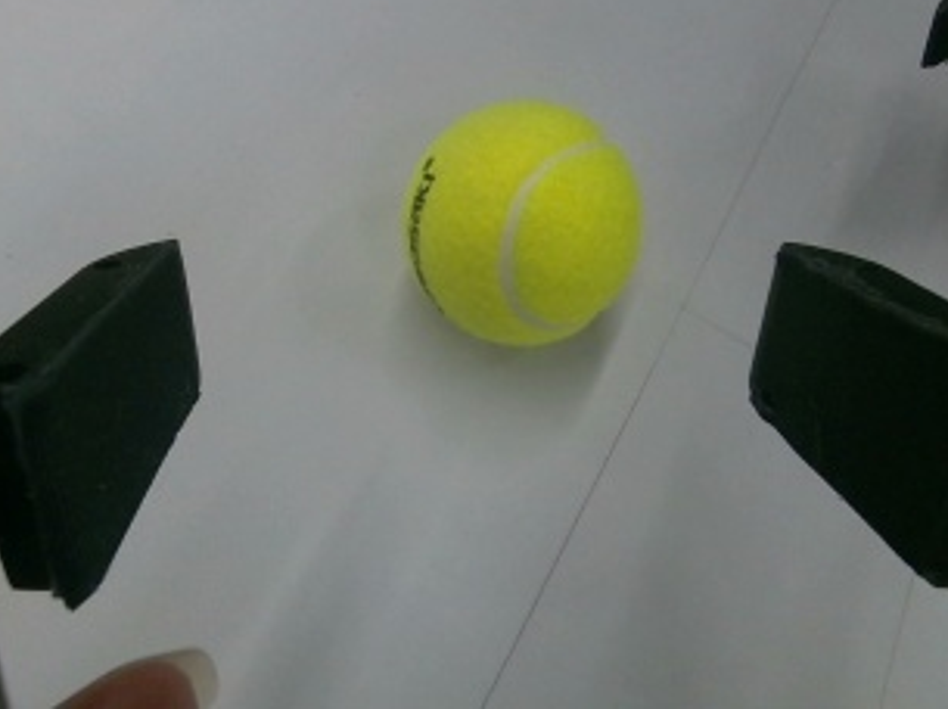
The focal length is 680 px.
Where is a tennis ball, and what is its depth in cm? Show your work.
Location: (520, 200)
Opposite edges: (523, 104), (523, 343)
Apparent size = 343 - 104 = 239 px
Real size ~ 6.1 cm
Depth = focal length * real size / apparent size = 680 * 6.1 / 239 = 17.4 cm
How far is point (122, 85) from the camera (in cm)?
23.8
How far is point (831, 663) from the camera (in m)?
0.18
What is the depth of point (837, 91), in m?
0.28
